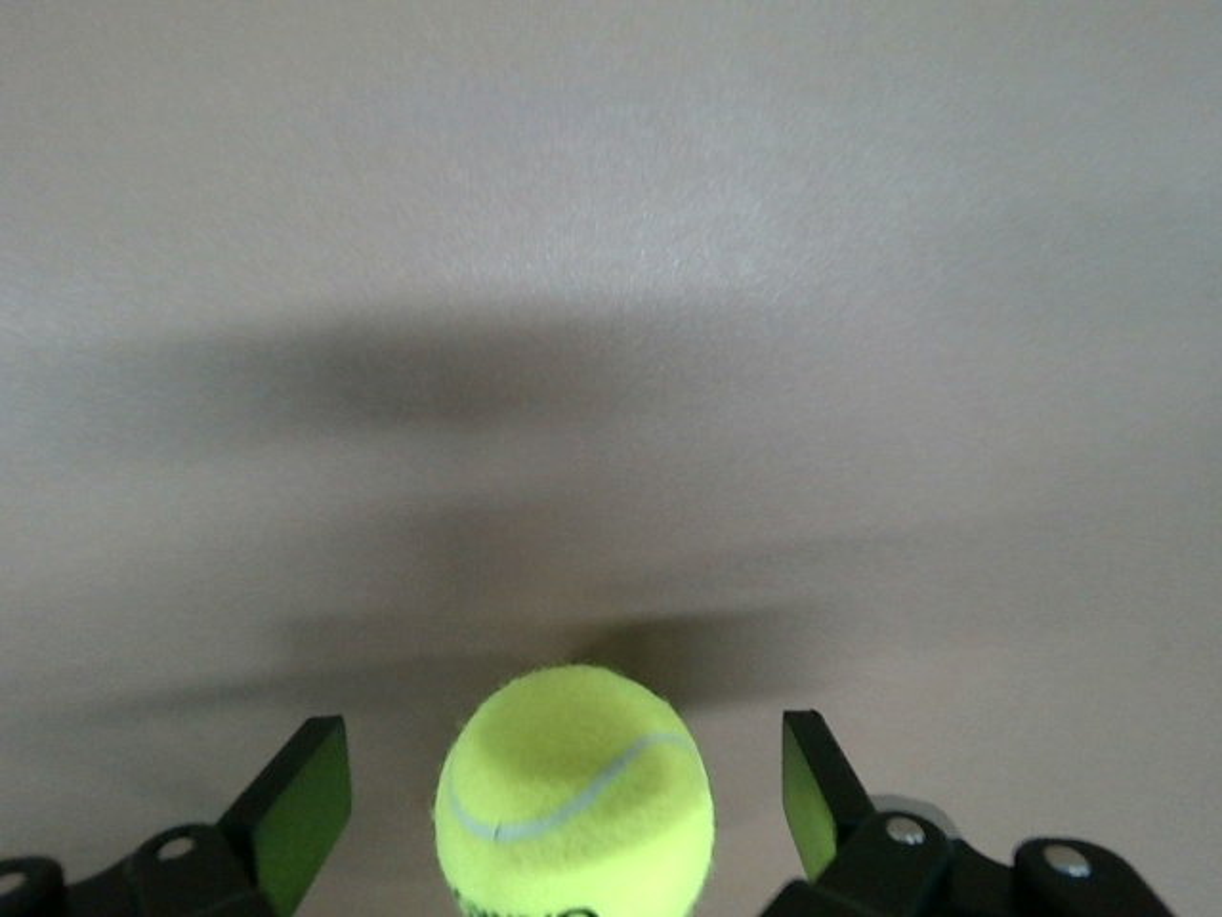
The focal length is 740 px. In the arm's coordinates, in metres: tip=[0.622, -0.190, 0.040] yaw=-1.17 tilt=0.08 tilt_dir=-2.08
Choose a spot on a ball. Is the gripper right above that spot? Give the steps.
Ball: at (577, 791)
Spot straight below the gripper: (567, 716)
Offset right in the image ~ 0.002 m
Offset up in the image ~ -0.010 m
Image right, in the arm's axes = (cos(yaw), sin(yaw)) = (cos(-1.17), sin(-1.17)) = (0.390, -0.921)
Image up, in the arm's axes = (-sin(yaw), cos(yaw)) = (0.921, 0.390)
Move = offset right * image right + offset up * image up = 0.002 * (0.390, -0.921) + (-0.010) * (0.921, 0.390) = (-0.008, -0.006) m
Goal = tip + move = (0.622, -0.190) + (-0.008, -0.006) = (0.614, -0.196) m
Distance to move = sqrt((-0.008)**2 + (-0.006)**2) = 0.010 m
Lined up (within 0.02 m)? 0.010 < 0.02, so yes
